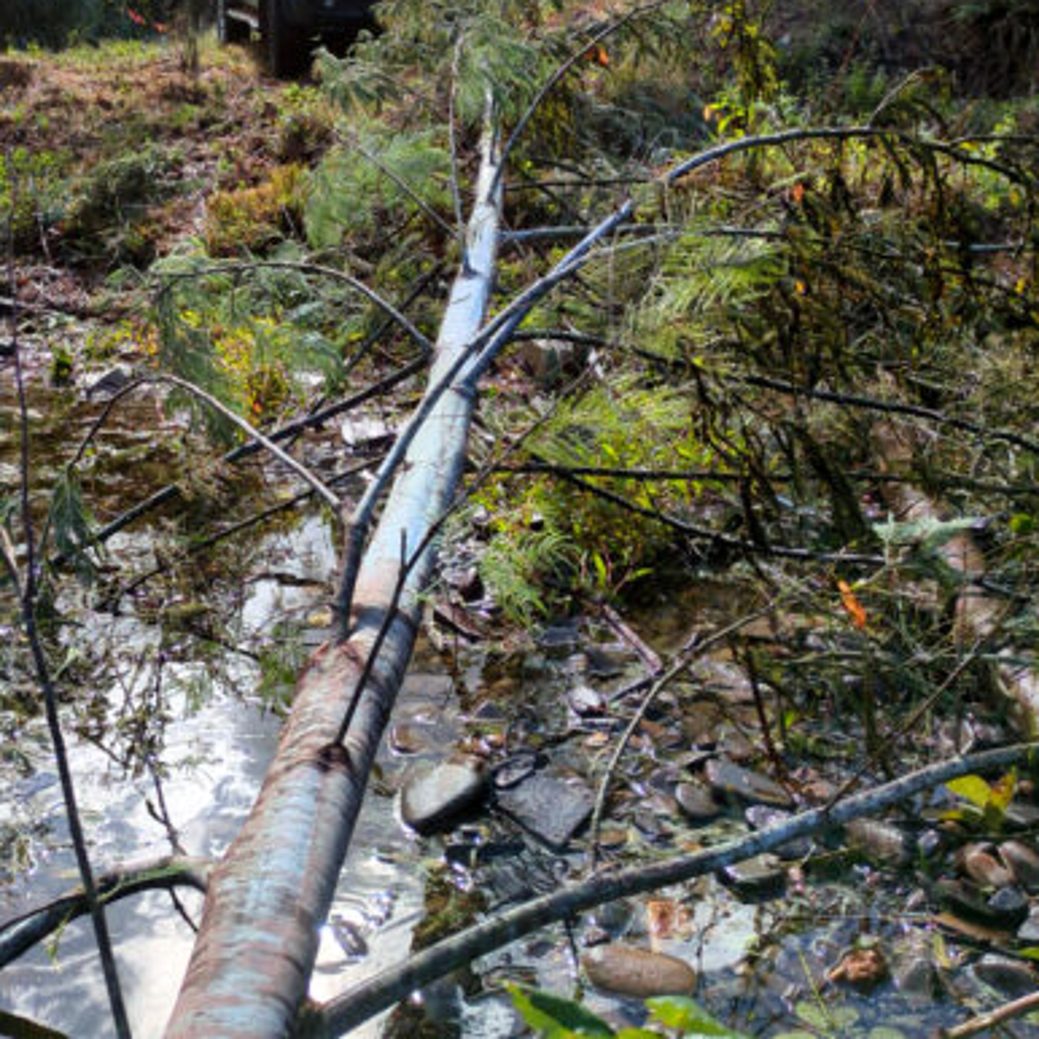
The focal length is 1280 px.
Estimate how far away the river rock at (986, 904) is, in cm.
229.9
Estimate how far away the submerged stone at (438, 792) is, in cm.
274.6
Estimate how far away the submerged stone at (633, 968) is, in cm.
221.5
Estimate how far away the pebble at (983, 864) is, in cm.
239.5
